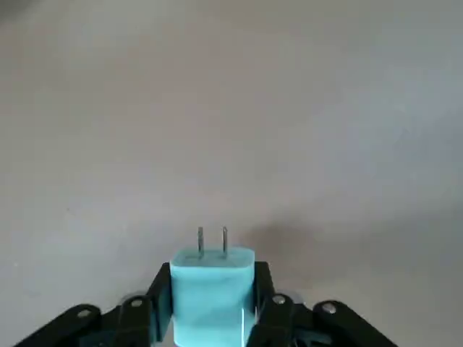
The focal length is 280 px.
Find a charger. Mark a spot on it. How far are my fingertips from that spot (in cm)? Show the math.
Where the fingertips would meet: pixel (217, 272), depth ≈ 15.6 cm
Charger: pixel (213, 280), depth ≈ 12.4 cm
Forward = object depth - fingertip depth = 12.4 - 15.6 = -3.2 cm
Right of the fingertips ≈ 0.0 cm
Down from the fingertips ≈ -0.8 cm
Total distance = sqrt(forward^2 + right^2 + down^2) = sqrt((-3.2)^2 + 0.0^2 + (-0.8)^2) = 3.3 cm
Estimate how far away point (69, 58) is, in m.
0.252
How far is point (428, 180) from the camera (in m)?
0.183
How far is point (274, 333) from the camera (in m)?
0.081
